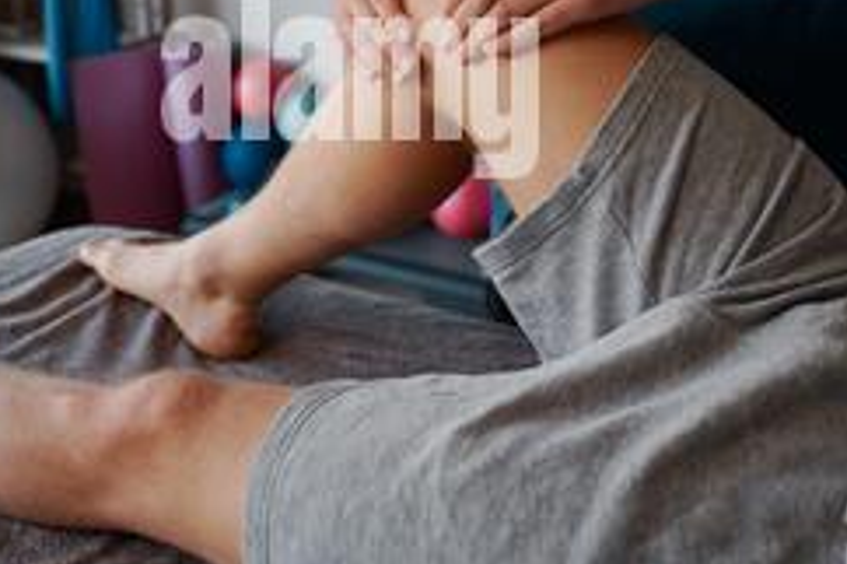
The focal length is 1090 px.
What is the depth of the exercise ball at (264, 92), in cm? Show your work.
Edges: (261, 57), (261, 119)
Physical size ≈ 14.2 cm
Size in pixels = 119 - 57 = 62 px
Depth = focal length · physical size / size in pixels = 1090 · 14.2 / 62 = 249.6 cm
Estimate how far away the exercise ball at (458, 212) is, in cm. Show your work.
Edges: (432, 211), (493, 211)
Physical size ≈ 11.9 cm
Size in pixels = 493 - 432 = 61 px
Depth = focal length · physical size / size in pixels = 1090 · 11.9 / 61 = 212.6 cm
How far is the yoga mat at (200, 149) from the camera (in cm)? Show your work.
Edges: (182, 53), (207, 204)
Physical size ≈ 36.9 cm
Size in pixels = √((207 - 182)² + (204 - 53)²) = 153 px
Depth = focal length · physical size / size in pixels = 1090 · 36.9 / 153 = 262.9 cm
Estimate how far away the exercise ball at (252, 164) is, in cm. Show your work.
Edges: (220, 150), (284, 150)
Physical size ≈ 14.7 cm
Size in pixels = 284 - 220 = 64 px
Depth = focal length · physical size / size in pixels = 1090 · 14.7 / 64 = 250.4 cm
